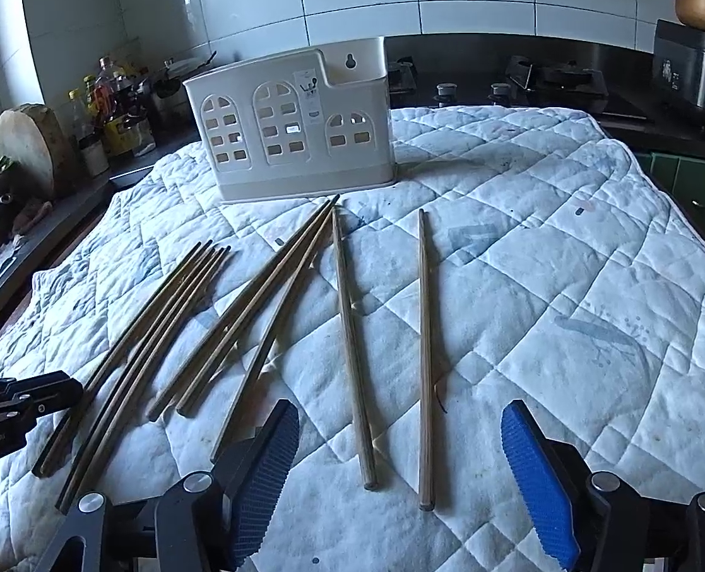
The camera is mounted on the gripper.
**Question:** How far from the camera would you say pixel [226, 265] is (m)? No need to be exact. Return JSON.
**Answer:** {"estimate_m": 0.31}

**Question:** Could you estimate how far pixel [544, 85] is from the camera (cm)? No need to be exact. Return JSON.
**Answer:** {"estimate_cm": 70}

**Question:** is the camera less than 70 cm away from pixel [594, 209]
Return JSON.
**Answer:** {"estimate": true}

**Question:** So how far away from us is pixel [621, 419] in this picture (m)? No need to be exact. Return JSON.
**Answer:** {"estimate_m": 0.15}

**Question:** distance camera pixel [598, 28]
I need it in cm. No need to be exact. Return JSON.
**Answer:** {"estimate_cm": 77}

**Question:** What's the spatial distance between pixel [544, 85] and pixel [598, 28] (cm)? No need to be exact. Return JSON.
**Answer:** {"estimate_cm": 43}

